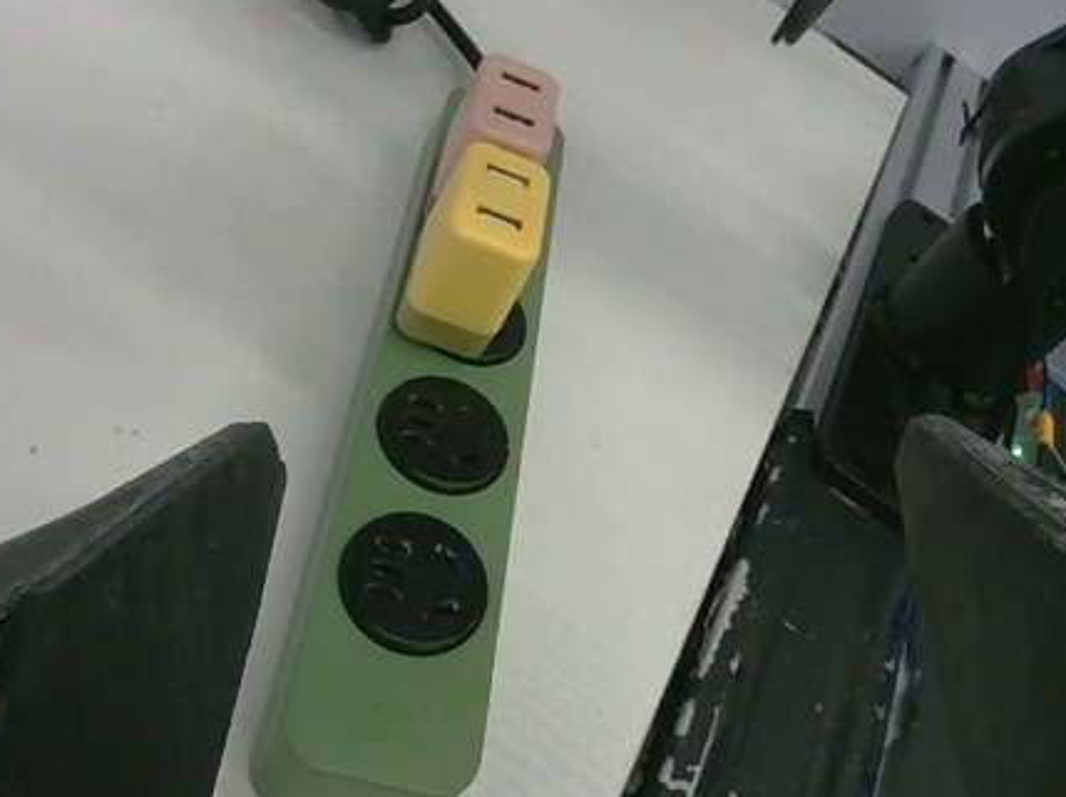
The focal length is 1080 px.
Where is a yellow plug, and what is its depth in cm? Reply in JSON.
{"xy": [480, 242], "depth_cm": 27.3}
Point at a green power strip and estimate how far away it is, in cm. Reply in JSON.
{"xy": [371, 738], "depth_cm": 22.8}
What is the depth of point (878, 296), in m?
0.45
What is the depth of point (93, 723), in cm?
9.4
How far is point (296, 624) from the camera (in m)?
0.24
